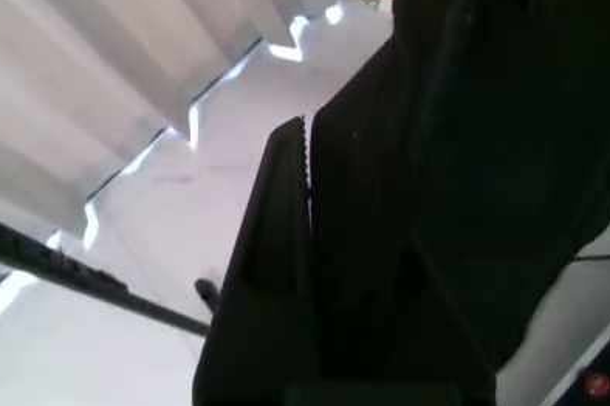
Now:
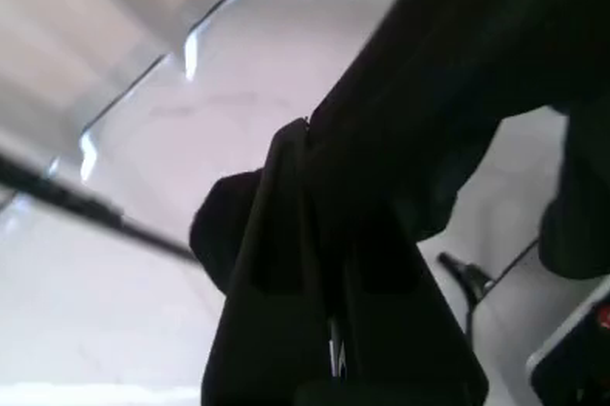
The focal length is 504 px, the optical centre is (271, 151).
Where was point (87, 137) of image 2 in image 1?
[90, 207]
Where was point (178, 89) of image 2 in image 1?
[181, 158]
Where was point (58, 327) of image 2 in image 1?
[58, 400]
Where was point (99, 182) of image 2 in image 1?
[101, 251]
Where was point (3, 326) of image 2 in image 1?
[3, 399]
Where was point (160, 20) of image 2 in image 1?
[163, 96]
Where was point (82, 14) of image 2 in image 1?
[90, 92]
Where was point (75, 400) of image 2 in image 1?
out of view
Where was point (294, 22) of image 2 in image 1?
[290, 95]
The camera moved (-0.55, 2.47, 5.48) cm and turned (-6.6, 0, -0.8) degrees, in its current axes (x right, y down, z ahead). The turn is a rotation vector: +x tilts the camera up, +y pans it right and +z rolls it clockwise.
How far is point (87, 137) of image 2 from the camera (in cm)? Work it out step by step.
Match in image 1: (90, 207)
Lens distortion: small
Without the rotation = (90, 207) rotated by (6.6, 0, 0.8) degrees = (91, 146)
Parallax in y = 146 − 137 = 9 px, too small to triangulate
Depth ≈ 142.3 cm
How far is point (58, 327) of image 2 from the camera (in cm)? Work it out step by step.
Match in image 1: (58, 400)
Lens distortion: small
Without the rotation = (58, 400) rotated by (6.6, 0, 0.8) degrees = (65, 329)
Parallax in x = 65 − 58 = 7 px, too small to triangulate
Depth ≈ 121.7 cm
